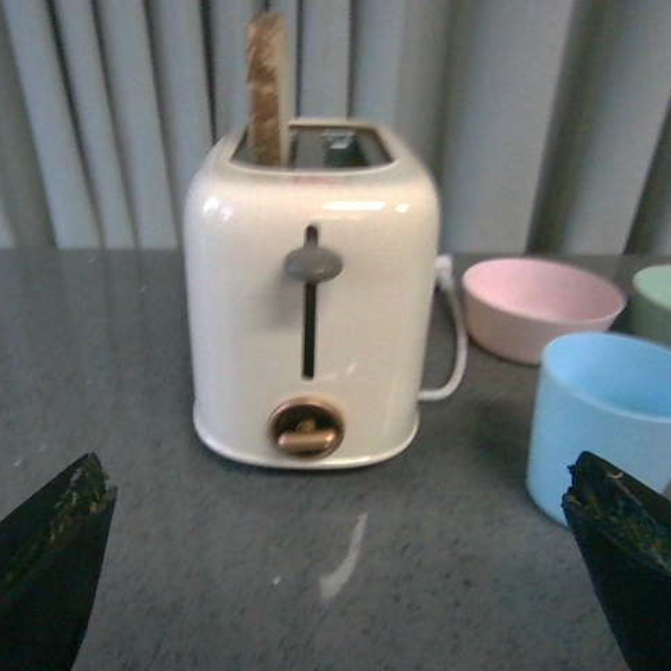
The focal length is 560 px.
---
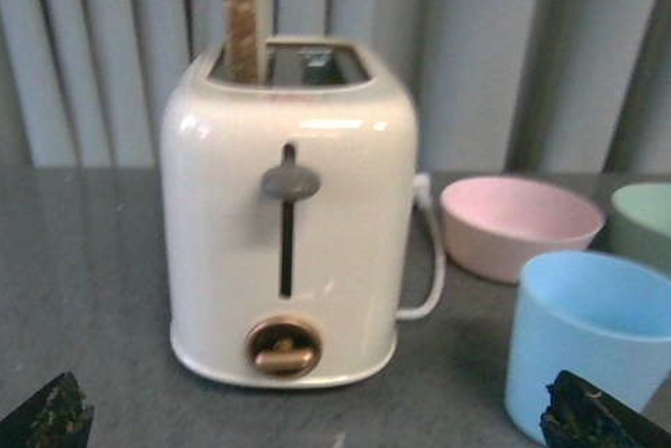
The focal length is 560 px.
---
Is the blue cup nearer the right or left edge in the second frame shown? right
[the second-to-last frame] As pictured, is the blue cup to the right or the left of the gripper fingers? right
